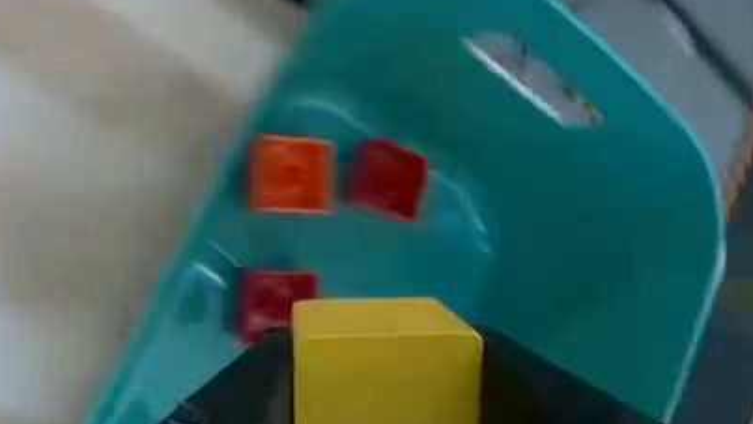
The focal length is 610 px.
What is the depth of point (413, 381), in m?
0.095
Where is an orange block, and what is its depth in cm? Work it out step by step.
Position in the image: (290, 157)
Edges: (251, 172), (332, 176)
Size in pixels = sqrt((332 - 251)**2 + (176 - 172)**2) = 81 px
Actual size ~ 3.5 cm
Depth = focal length * actual size / size in pixels = 610 * 3.5 / 81 = 26.4 cm
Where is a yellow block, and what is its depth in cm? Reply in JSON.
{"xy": [385, 352], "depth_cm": 9.4}
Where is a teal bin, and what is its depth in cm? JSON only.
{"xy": [559, 243], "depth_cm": 29.4}
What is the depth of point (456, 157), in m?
0.307
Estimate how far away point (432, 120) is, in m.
0.285
